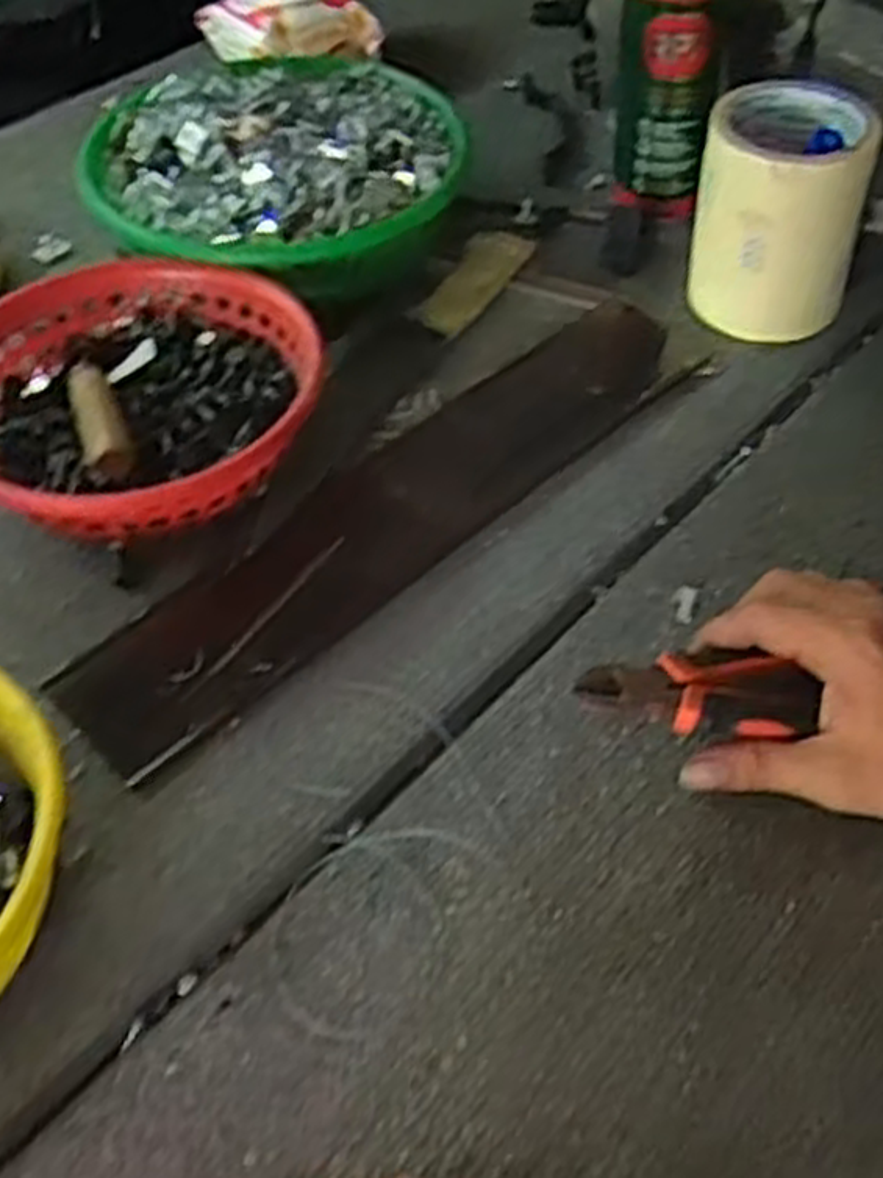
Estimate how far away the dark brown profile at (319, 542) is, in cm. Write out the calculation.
Endpoints: (87, 739), (658, 325)
Physical size ≈ 36.2 cm
Apparent size = √((658 - 87)² + (739 - 325)²) = 705 px
Focal length ≈ 1230 px
Distance from the camera = focal length · physical size / apparent size = 1230 · 36.2 / 705 = 63.2 cm
